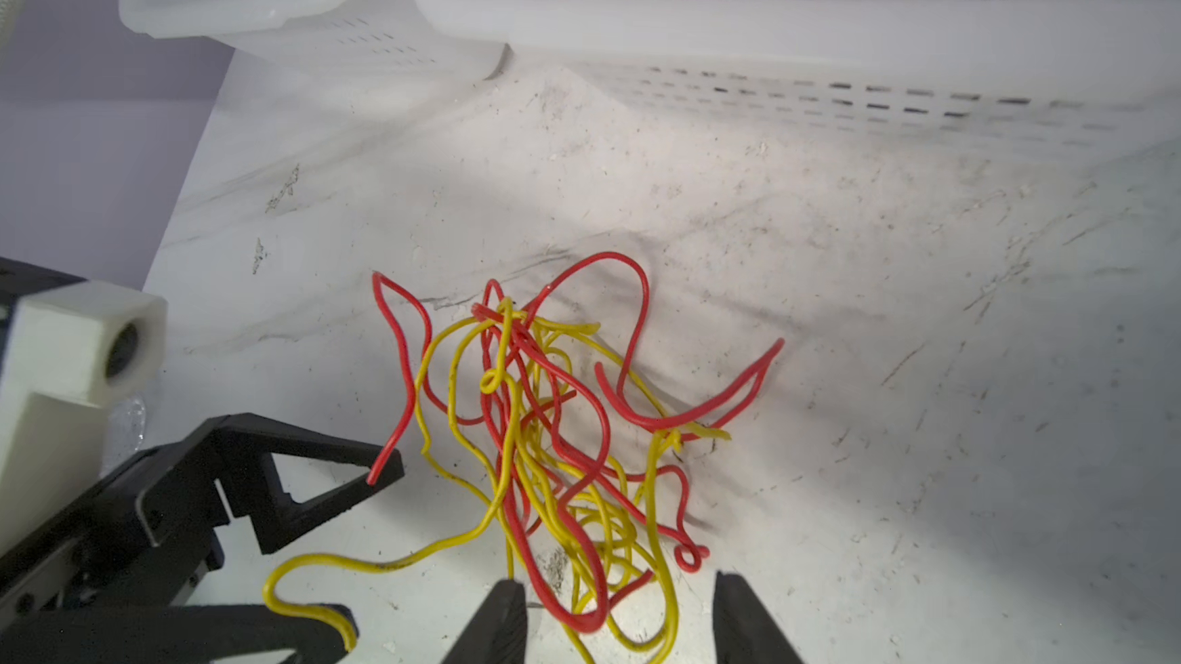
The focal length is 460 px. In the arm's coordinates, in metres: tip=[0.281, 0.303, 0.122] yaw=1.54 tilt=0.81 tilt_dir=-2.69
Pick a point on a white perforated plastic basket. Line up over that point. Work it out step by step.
White perforated plastic basket: at (1126, 49)
Where the gripper would land: (722, 527)
Gap right in the picture ≈ 0.094 m
Gap up in the picture ≈ 0.087 m
Picture right, in the arm's axes = (cos(yaw), sin(yaw)) = (cos(1.54), sin(1.54)) = (0.031, 1.000)
Picture up, in the arm's axes = (-sin(yaw), cos(yaw)) = (-1.000, 0.031)
Move = gap right × picture right + gap up × picture up = 0.094 × (0.031, 1.000) + 0.087 × (-1.000, 0.031) = (-0.084, 0.097) m
New position = tip + move = (0.281, 0.303) + (-0.084, 0.097) = (0.197, 0.400) m
Distance to move = √((-0.084)² + 0.097²) = 0.128 m
Already lined up (within 0.02 m)? 0.128 ≥ 0.02, so no
